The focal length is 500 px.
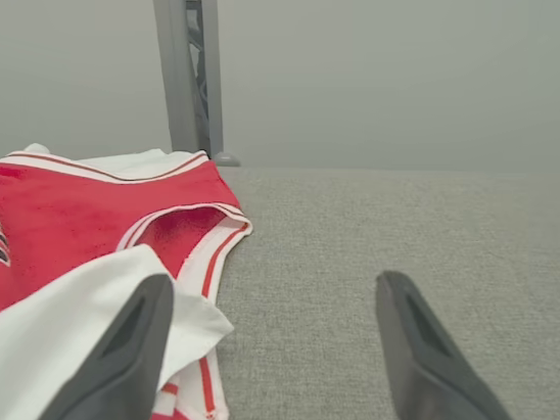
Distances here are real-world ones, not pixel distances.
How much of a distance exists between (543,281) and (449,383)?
0.221m

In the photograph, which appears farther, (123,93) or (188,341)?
(123,93)

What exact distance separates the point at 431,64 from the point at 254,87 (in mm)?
211

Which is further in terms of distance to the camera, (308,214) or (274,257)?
(308,214)

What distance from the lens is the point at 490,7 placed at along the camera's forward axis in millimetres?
572

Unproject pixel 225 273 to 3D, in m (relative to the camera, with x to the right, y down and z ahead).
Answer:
(-0.029, 0.033, 0.265)

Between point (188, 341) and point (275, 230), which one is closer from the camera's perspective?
point (188, 341)

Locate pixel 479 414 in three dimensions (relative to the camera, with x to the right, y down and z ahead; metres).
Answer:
(0.030, 0.031, 0.075)

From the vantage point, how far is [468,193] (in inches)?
14.04

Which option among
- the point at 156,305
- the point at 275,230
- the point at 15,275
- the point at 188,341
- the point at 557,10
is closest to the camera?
the point at 156,305

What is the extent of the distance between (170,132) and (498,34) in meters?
0.406

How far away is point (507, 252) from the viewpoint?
0.961 feet

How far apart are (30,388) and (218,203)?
0.555 ft

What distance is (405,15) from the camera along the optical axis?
58.2 centimetres

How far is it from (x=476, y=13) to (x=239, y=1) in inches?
10.43

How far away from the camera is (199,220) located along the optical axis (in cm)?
29.8

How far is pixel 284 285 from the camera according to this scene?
10.20 inches

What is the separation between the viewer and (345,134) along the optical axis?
0.653 m

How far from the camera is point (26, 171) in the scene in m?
0.331

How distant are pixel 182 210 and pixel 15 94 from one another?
0.464 meters

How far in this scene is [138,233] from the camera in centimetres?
26.8

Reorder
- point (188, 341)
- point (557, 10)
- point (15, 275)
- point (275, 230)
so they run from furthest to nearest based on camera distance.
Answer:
point (557, 10) → point (275, 230) → point (15, 275) → point (188, 341)

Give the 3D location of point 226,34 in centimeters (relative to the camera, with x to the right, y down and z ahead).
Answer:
(-6.3, -20.6, 60.5)
